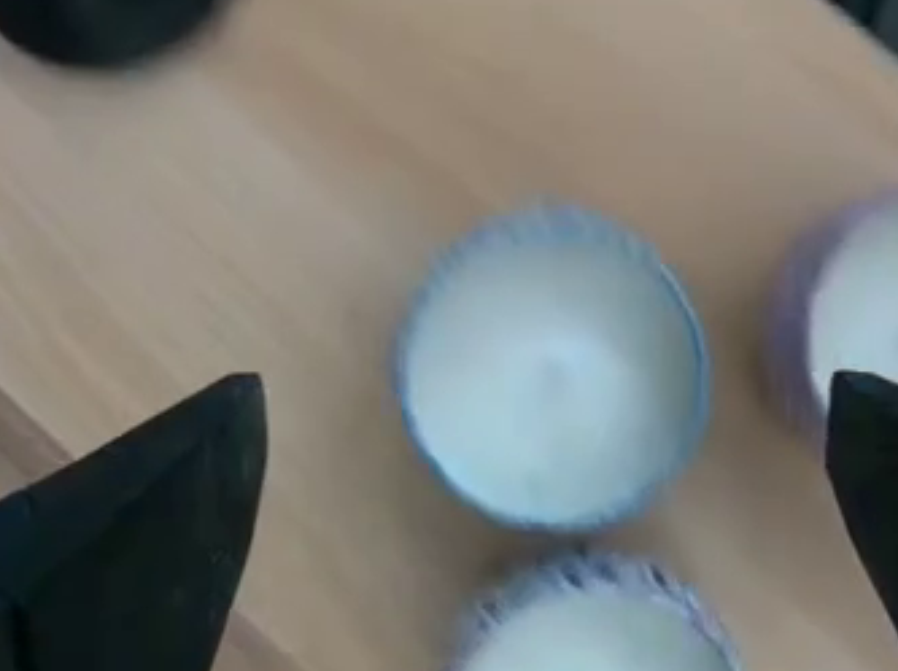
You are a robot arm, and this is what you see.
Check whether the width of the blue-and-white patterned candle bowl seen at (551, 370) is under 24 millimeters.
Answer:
No
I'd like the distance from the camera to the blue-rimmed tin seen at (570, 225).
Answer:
Around 171 millimeters
